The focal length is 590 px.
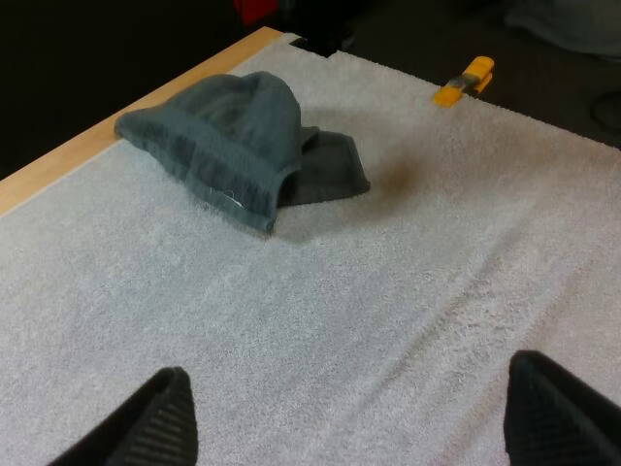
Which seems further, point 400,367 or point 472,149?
point 472,149

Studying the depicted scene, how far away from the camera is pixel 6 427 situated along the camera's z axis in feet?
1.296

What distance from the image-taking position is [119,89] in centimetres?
70.9

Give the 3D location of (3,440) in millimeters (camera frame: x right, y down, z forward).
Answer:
(-209, 129, 389)

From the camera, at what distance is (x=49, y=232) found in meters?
0.512

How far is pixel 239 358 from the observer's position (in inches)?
17.02

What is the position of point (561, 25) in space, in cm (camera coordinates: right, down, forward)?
(36.8, -33.5, 91.8)

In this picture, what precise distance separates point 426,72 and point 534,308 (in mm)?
366

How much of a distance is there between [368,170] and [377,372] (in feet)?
0.734

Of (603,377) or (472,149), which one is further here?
(472,149)

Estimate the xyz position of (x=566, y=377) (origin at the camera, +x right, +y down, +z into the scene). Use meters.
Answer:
(0.035, 0.019, 0.086)

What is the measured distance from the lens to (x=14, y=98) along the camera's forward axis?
65.8 cm

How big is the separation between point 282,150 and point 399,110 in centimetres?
19.8

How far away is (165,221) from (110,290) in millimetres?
83

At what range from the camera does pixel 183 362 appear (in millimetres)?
430

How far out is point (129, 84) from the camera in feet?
2.346

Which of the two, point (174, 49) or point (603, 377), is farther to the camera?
point (174, 49)

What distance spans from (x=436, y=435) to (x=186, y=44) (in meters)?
0.573

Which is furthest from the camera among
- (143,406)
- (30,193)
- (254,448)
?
(30,193)

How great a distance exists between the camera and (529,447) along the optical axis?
9.4cm

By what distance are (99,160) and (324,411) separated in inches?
13.33

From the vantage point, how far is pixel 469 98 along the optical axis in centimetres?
66.0

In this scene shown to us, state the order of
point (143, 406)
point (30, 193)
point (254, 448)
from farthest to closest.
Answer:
point (30, 193), point (254, 448), point (143, 406)
